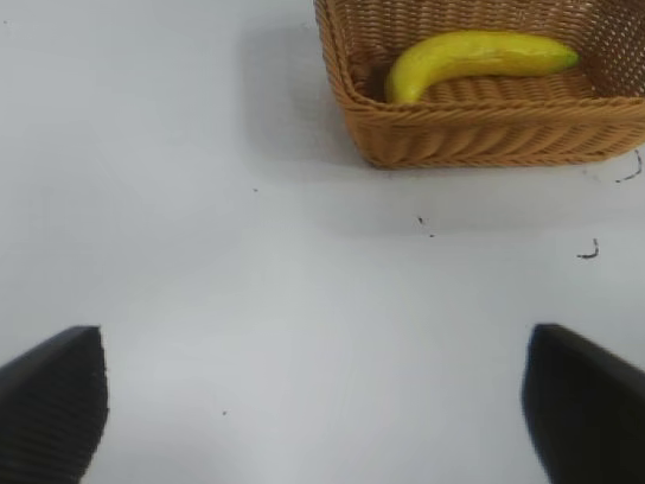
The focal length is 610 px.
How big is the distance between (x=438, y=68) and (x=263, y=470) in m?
0.276

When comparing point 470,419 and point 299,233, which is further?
point 299,233

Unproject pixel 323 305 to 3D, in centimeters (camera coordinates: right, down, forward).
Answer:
(0.0, 3.4, 33.3)

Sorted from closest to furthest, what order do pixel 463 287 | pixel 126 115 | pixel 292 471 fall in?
pixel 292 471 → pixel 463 287 → pixel 126 115

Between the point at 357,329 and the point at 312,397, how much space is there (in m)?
0.045

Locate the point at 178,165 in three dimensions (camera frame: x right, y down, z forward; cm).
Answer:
(-9.0, -4.8, 38.5)

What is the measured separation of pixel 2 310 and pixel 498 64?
1.137ft

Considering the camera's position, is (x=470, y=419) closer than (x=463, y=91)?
Yes

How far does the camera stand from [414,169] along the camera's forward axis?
393 mm

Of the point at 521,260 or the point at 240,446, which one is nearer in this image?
the point at 240,446

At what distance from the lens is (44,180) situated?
0.371m

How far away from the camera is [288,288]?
0.338 metres

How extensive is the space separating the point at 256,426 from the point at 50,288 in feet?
0.442

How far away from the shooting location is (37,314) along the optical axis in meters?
0.320

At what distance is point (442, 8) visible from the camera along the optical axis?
442 millimetres

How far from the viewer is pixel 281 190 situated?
379 millimetres

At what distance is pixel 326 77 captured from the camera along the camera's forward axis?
0.446 m

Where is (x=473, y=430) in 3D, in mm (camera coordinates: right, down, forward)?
(74, 92, 300)

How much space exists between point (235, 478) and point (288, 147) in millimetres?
209

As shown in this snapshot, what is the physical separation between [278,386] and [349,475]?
0.054m

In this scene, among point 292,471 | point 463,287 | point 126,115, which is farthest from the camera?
point 126,115

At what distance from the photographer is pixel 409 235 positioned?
0.365 metres

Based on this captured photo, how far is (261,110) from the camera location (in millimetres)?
421
